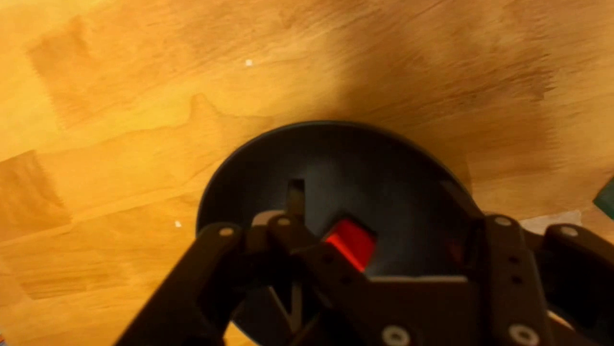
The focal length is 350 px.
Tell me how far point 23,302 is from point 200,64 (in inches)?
14.72

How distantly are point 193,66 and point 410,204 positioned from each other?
0.18m

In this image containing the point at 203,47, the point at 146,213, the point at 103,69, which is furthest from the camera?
the point at 146,213

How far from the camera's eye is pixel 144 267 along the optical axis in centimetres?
33.6

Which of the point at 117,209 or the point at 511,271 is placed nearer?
the point at 511,271

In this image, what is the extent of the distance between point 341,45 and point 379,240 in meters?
0.14

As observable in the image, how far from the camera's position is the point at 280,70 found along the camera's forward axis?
0.24 meters

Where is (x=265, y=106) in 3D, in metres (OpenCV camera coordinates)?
(-0.029, -0.048, 0.249)

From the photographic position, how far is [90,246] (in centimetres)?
34.6

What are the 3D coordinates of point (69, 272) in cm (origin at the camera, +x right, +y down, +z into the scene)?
(-24.9, 10.3, 36.8)

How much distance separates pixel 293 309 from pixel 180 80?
211 millimetres

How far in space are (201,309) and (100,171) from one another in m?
0.28

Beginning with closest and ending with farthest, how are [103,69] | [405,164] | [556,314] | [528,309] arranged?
[528,309], [556,314], [405,164], [103,69]

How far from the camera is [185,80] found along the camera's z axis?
0.26 metres

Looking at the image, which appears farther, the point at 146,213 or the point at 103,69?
the point at 146,213

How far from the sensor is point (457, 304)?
0.287ft

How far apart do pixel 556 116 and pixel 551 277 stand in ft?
0.42

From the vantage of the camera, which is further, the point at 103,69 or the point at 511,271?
the point at 103,69

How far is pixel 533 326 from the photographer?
0.07 meters

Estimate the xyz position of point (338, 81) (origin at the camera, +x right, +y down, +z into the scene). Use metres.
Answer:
(0.020, -0.060, 0.230)

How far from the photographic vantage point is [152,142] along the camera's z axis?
0.28m

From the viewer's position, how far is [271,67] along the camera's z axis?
238 mm

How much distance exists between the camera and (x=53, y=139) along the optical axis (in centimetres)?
31.3
